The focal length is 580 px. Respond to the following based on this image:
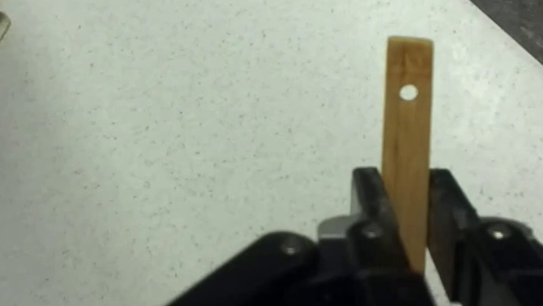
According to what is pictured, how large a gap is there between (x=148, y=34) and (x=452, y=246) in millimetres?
348

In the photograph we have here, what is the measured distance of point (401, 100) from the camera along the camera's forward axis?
0.162 metres

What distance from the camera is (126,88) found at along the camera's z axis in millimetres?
425

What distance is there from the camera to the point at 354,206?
0.514 feet

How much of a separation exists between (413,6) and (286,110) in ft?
0.344

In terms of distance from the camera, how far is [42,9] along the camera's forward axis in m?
0.486

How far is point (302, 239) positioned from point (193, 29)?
32.4cm

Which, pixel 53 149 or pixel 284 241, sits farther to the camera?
pixel 53 149

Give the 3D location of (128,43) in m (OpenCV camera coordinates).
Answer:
(-0.108, -0.083, 0.439)

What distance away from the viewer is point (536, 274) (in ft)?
0.338

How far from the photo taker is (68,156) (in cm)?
42.4

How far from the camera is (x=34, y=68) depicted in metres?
0.467

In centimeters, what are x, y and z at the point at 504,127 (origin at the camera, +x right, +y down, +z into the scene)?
(13.0, -1.5, 31.7)

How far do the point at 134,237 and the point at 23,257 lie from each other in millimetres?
90

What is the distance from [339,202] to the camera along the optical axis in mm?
340

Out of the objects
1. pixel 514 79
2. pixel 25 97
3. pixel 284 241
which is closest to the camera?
pixel 284 241

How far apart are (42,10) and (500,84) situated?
14.54 inches

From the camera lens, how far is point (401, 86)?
16.2 centimetres

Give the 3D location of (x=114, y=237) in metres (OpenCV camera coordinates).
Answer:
(-0.104, 0.056, 0.390)

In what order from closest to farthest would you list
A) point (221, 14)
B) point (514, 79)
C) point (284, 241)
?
point (284, 241)
point (514, 79)
point (221, 14)

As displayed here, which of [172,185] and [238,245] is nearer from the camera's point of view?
[238,245]

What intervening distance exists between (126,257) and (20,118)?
6.15 inches

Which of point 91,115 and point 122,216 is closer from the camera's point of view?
point 122,216
